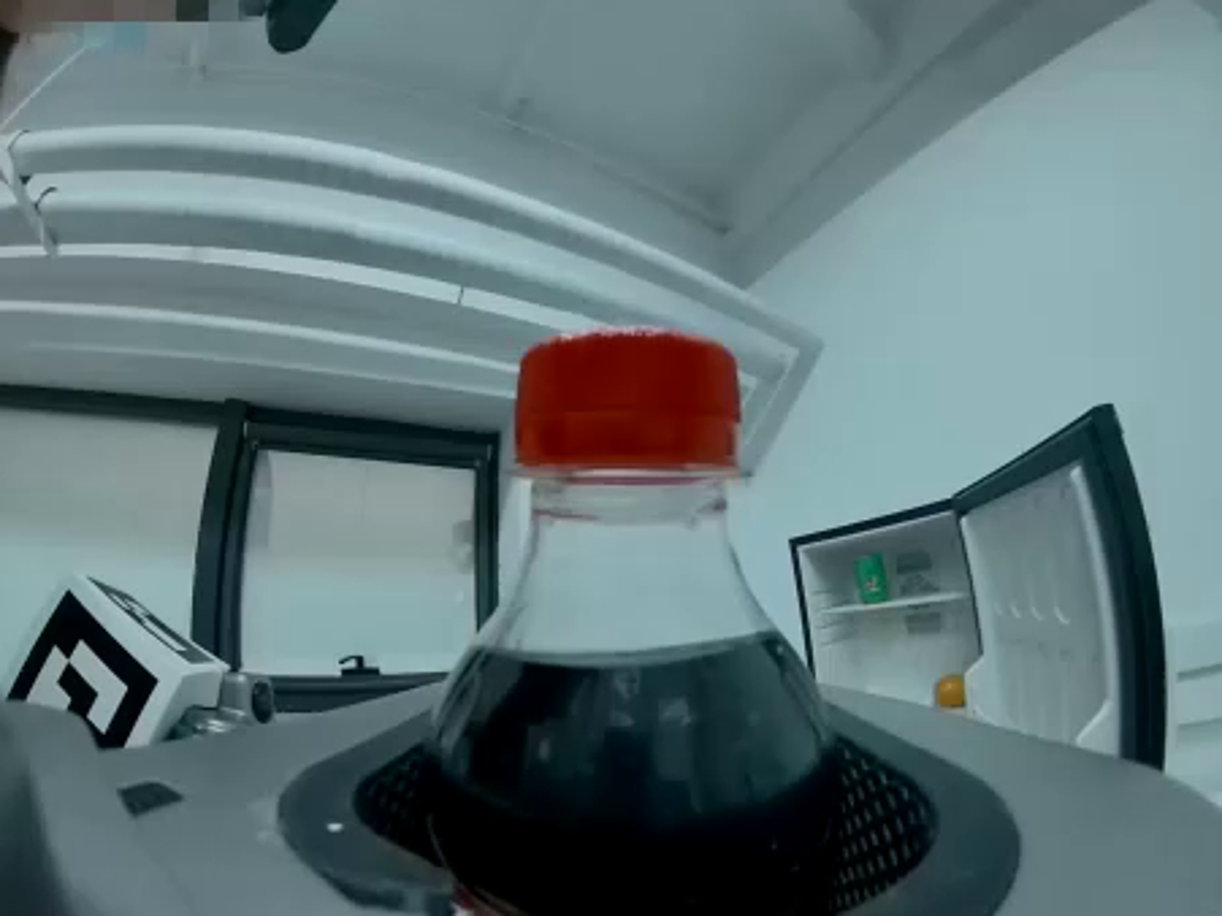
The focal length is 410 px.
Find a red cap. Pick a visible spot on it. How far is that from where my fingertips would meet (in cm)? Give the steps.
Where the fingertips would meet: at (612, 678), depth: about 10.7 cm
Red cap: at (624, 397), depth: about 6.7 cm
Ahead = object depth - fingertip depth = 6.7 - 10.7 = -4.0 cm
Right of the fingertips: about 0.5 cm
Down from the fingertips: about -6.8 cm
Distance = sqrt(ahead^2 + right^2 + down^2) = sqrt((-4.0)^2 + 0.5^2 + (-6.8)^2) = 7.9 cm
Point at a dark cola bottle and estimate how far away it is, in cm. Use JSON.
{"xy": [629, 798], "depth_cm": 5.8}
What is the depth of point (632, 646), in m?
0.069
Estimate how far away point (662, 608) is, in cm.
7.2
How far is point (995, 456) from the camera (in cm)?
93.3
